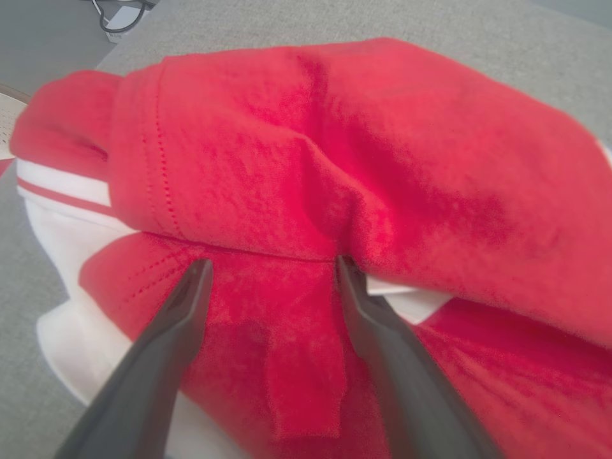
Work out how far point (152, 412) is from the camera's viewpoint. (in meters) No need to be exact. It's about 0.06 m away.
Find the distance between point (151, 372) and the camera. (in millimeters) Approximately 63 mm.
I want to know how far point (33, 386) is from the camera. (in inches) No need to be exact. The camera is 4 in from point (33, 386).
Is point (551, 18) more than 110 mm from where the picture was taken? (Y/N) Y
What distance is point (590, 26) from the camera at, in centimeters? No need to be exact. That's 21 cm.
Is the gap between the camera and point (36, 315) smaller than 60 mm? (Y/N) N
